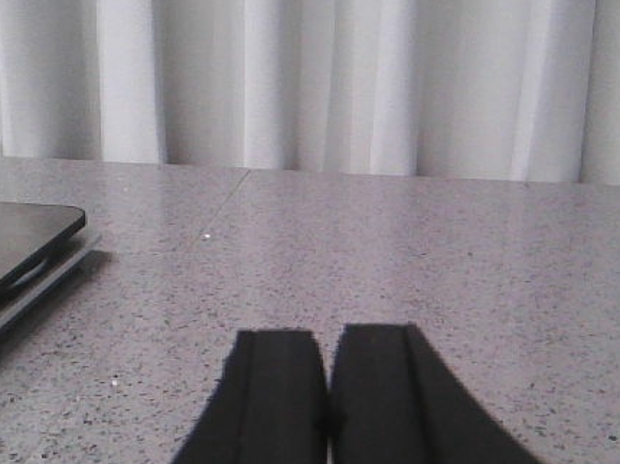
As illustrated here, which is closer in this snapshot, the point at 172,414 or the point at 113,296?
the point at 172,414

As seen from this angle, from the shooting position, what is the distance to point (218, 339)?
388mm

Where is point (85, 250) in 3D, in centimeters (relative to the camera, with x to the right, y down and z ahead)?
(-14.2, 1.1, 45.2)

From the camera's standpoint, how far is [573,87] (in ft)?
2.255

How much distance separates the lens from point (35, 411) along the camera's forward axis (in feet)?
1.055

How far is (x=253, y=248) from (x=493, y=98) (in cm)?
32.8

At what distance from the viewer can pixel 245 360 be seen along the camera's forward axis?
0.309 feet

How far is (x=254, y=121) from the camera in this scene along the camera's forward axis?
0.720 metres

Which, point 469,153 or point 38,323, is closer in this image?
point 38,323

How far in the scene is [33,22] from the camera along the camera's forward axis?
0.713 meters

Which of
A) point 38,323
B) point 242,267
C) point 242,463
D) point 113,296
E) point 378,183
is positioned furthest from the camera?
point 378,183

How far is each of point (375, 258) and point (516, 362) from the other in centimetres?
15.0

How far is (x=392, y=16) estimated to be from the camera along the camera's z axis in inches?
26.42

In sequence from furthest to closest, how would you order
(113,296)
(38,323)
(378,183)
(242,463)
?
(378,183)
(113,296)
(38,323)
(242,463)

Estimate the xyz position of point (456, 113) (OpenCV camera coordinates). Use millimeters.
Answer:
(149, -121, 716)

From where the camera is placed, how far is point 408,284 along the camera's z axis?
0.463m

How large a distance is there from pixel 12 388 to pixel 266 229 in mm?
252

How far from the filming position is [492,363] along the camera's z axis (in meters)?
0.371

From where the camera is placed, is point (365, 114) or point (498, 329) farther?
point (365, 114)

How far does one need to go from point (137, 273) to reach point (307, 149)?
317mm

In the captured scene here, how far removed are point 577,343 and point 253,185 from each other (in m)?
0.361

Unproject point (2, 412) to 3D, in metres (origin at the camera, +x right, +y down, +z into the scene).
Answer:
(-0.135, 0.079, 0.320)

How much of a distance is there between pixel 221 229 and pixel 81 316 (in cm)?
16.4
